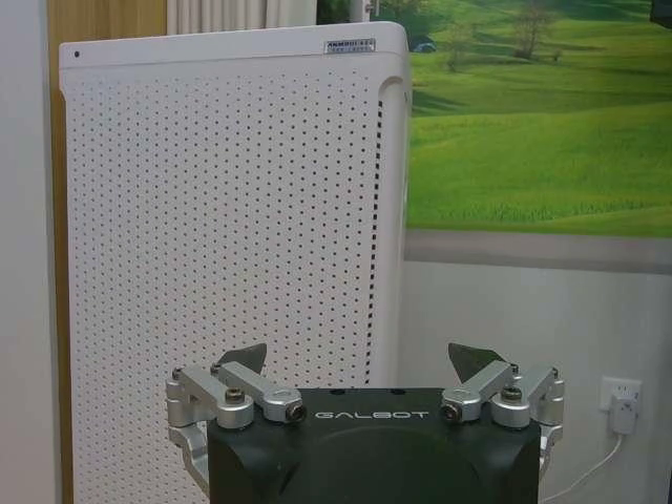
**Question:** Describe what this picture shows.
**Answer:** A black and silver robot gripper is in front of a tall white panel-like unit covered in small holes, with a picture of a green grassy landscape on the wall to the right.

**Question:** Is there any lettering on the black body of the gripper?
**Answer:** Yes, there is.

**Question:** I wonder if point column 646, row 285 is further away from the camera than the white perforated appliance at pixel column 222, row 264.
**Answer:** Yes

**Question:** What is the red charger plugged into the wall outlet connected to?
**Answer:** The charger in the wall outlet is white, not red, and what its cable connects to can't be seen.

**Question:** What is the depth value of point column 433, row 137? Tell me briefly.
**Answer:** Close to 41.0 in.

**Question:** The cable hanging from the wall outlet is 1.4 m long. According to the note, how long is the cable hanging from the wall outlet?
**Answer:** The cable is 1.4 m long.

